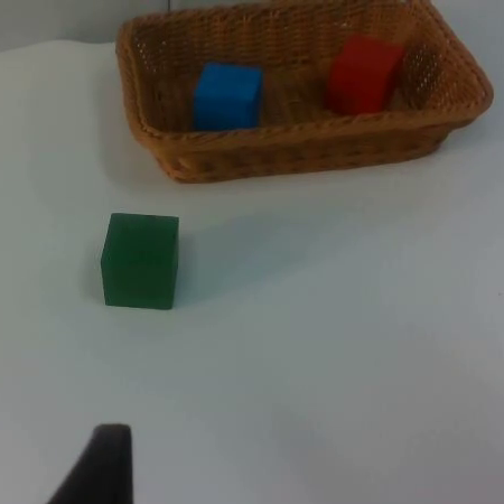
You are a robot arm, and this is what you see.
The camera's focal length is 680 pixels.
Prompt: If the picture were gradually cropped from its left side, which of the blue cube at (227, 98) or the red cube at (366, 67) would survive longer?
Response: The red cube

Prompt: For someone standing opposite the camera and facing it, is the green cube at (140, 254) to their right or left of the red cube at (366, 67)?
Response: Right

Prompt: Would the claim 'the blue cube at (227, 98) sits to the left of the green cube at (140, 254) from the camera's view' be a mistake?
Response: Yes

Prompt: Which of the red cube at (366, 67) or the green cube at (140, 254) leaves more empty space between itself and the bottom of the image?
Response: The red cube

